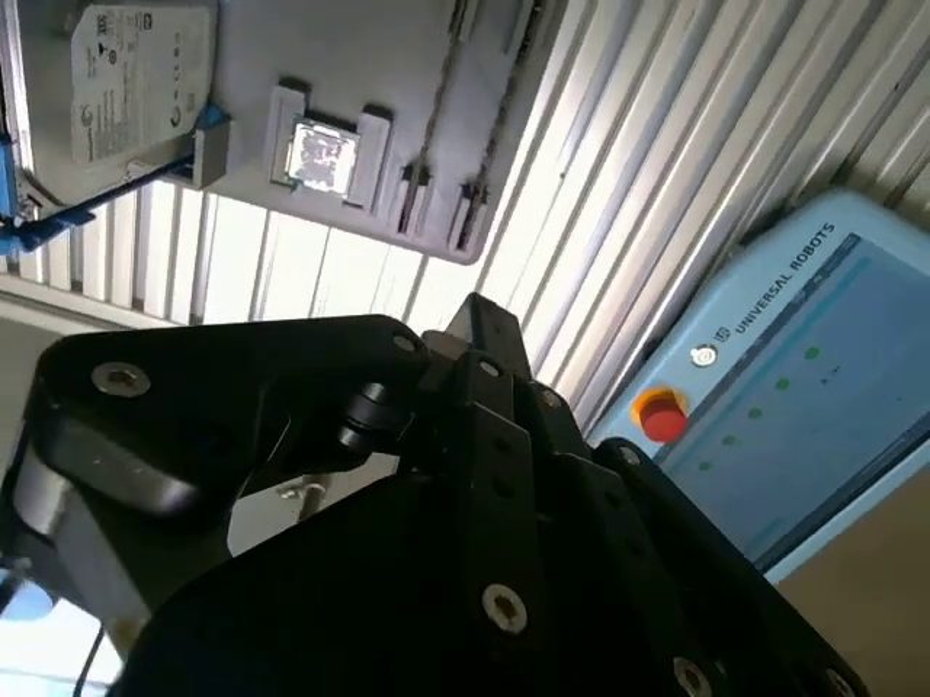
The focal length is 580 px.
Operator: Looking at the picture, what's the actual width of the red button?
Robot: 28 mm
